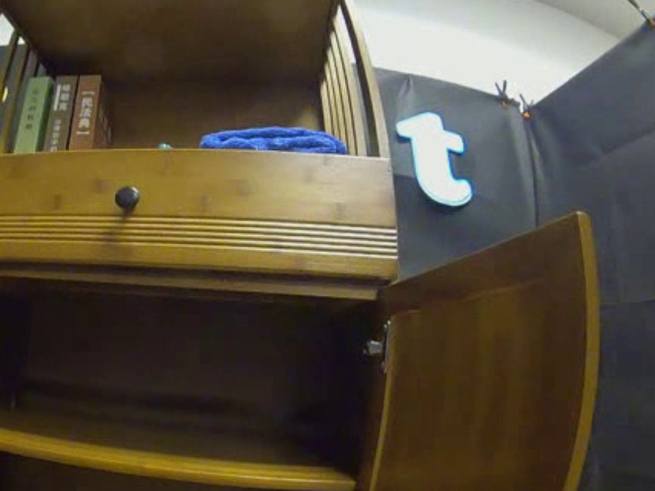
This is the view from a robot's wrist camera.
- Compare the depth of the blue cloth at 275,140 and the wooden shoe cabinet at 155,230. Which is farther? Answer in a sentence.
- When the blue cloth at 275,140 and the wooden shoe cabinet at 155,230 are compared by camera distance, the farther is the blue cloth.
